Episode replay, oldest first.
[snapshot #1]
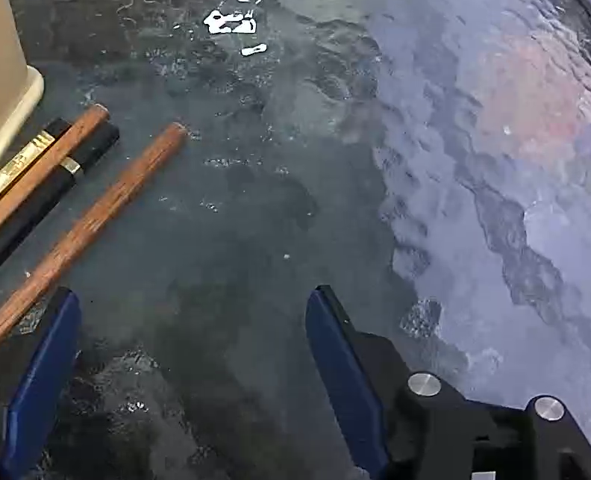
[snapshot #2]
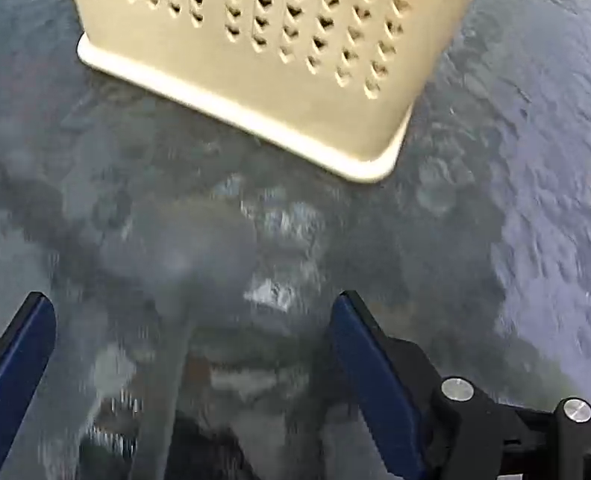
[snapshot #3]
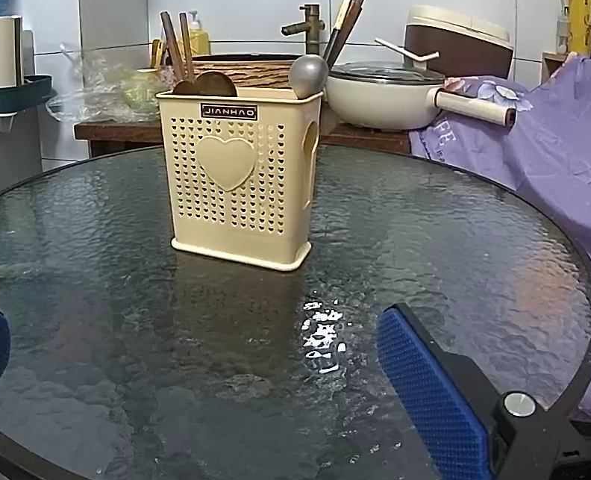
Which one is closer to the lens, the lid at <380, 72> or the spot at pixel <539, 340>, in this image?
the spot at pixel <539, 340>
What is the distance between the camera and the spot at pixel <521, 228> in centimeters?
53.4 cm
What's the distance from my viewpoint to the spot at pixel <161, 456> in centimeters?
22.8 cm
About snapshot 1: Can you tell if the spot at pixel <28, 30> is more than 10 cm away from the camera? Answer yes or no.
yes
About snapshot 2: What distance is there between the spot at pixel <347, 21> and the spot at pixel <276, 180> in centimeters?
6.1 cm
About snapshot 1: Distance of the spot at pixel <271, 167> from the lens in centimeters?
15.6 cm
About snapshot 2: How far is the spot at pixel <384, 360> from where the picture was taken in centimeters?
9.3 cm
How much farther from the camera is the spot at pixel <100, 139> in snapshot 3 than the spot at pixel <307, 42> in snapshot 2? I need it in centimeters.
90.0 cm
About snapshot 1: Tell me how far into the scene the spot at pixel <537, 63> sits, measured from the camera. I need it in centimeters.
21.4 cm
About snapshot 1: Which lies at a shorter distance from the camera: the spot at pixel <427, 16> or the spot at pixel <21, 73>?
the spot at pixel <21, 73>
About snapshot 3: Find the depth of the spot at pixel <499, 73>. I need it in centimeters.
106.1 cm
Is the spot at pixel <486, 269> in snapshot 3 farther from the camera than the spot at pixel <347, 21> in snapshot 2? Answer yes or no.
yes
